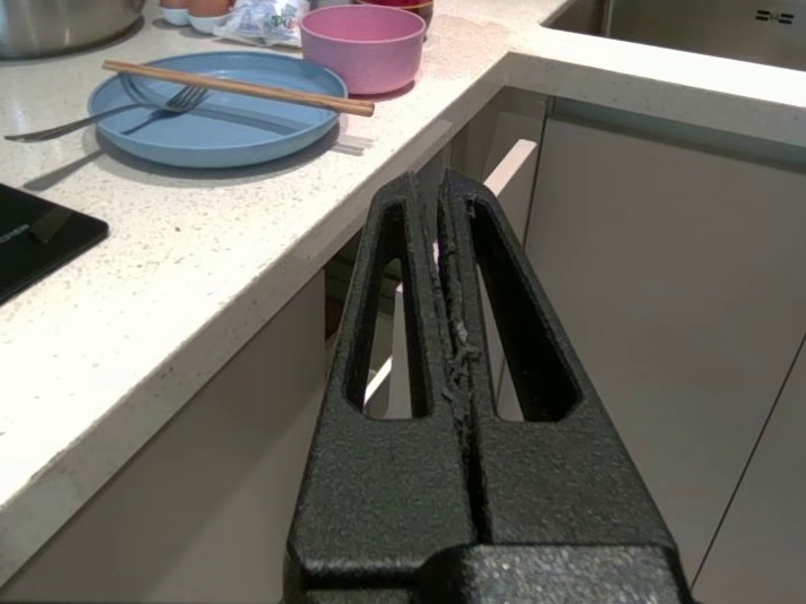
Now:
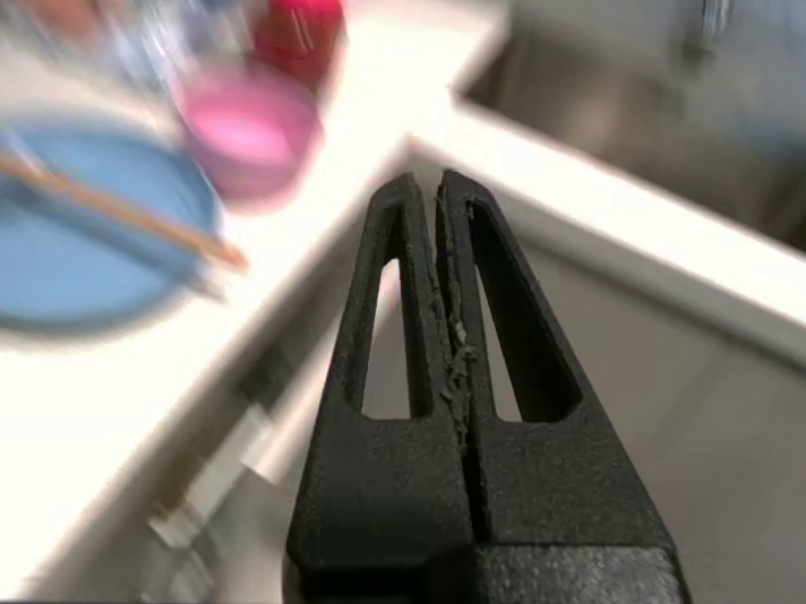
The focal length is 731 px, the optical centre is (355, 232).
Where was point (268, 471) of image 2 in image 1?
hidden
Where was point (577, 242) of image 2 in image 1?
[687, 111]
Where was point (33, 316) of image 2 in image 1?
[209, 160]
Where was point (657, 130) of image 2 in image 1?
[769, 45]
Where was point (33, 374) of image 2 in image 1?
[214, 200]
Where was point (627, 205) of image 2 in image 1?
[731, 71]
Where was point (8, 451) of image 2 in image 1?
[202, 238]
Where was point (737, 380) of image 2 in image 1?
out of view
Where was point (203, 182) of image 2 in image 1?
[332, 80]
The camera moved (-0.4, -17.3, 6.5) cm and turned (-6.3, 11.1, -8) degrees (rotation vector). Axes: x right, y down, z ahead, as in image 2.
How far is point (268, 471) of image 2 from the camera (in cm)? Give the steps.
In image 1: hidden, so can't triangulate
Depth by eye ≈ 47.7 cm
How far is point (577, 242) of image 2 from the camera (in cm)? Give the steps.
In image 1: (687, 111)
Lens distortion: small
With the camera's turn undone = (687, 111) rotated by (6.3, -11.1, 8) degrees = (551, 74)
Parallax in y = 74 - 242 = -168 px
Pixels from centre = 74 - 232 = -158 px
Depth = (focal length * move down - pixels from centre * move ahead) / parallax = (731 * (-17.3) - (-158) * 6.5) / (-168) = (-12646.3 - (-1027)) / (-168) = -11619.3 / (-168) = 69.2 cm
